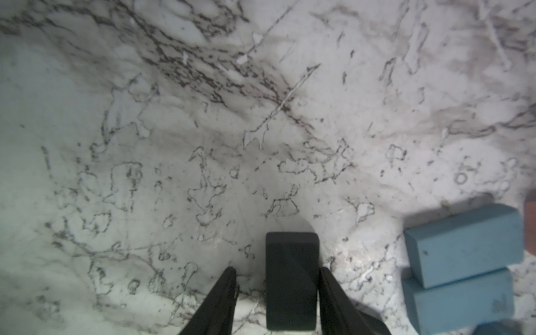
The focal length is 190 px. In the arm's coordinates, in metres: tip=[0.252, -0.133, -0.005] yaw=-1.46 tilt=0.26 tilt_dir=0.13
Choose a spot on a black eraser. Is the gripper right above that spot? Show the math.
Black eraser: at (291, 278)
Going straight down, the gripper lands at: (274, 276)
Gap right in the image ≈ 0.008 m
Gap up in the image ≈ 0.006 m
Image right, in the arm's axes = (cos(yaw), sin(yaw)) = (cos(-1.46), sin(-1.46)) = (0.111, -0.994)
Image up, in the arm's axes = (-sin(yaw), cos(yaw)) = (0.994, 0.111)
Move = gap right × image right + gap up × image up = 0.008 × (0.111, -0.994) + 0.006 × (0.994, 0.111) = (0.007, -0.007) m
Goal = tip + move = (0.252, -0.133) + (0.007, -0.007) = (0.259, -0.140) m
Length of the move = √(0.007² + (-0.007)²) = 0.010 m
Lined up (within 0.02 m)? 0.010 < 0.02, so yes
